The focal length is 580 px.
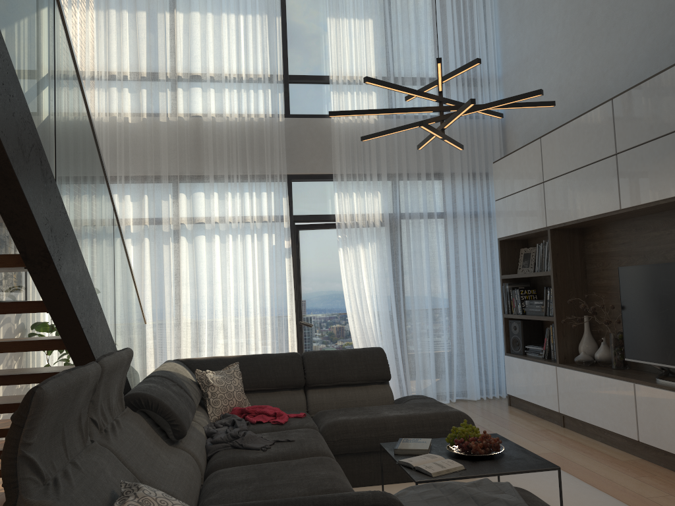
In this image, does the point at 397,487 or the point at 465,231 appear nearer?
the point at 397,487

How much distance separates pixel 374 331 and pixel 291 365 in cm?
177

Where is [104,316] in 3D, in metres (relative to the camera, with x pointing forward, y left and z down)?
(2.86, 1.14, 0.31)

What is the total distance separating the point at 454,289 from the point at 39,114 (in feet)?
15.7

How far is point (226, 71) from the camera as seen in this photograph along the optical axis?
616 centimetres

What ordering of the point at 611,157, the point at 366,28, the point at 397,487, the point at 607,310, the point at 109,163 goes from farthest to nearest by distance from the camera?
the point at 366,28 → the point at 109,163 → the point at 607,310 → the point at 611,157 → the point at 397,487

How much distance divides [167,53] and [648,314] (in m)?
5.05

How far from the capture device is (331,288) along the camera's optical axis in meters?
6.45

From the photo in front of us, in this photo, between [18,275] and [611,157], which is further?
[18,275]

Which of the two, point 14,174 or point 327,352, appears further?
point 327,352

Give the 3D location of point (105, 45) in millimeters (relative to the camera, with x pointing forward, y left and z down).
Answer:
(5808, 2302, -2060)

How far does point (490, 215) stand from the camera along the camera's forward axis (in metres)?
6.47

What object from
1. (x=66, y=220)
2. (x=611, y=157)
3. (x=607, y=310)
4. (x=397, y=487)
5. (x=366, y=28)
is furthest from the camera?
(x=366, y=28)

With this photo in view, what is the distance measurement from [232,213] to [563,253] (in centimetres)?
317

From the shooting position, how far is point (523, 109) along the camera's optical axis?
6084mm

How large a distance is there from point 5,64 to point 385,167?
4702mm

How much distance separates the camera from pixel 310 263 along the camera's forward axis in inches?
255

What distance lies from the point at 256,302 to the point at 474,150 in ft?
9.52

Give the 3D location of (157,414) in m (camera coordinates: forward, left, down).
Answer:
(2.78, 0.86, 0.77)

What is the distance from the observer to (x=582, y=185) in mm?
4478

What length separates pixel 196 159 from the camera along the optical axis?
605 cm

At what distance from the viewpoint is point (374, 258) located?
19.9 feet

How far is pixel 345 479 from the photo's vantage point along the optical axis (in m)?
2.52
